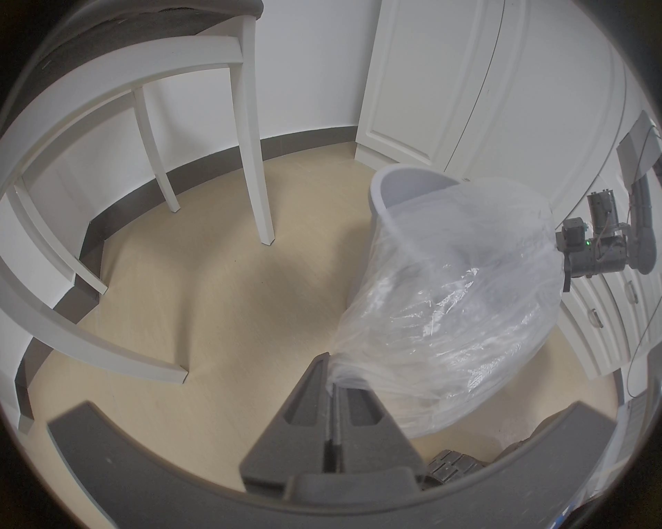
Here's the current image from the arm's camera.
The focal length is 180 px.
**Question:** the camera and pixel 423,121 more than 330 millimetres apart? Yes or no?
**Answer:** Yes.

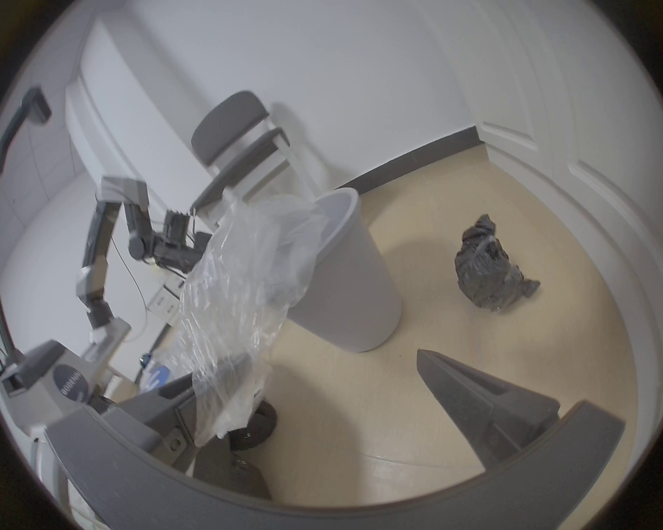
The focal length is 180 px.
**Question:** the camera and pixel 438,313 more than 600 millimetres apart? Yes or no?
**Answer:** No.

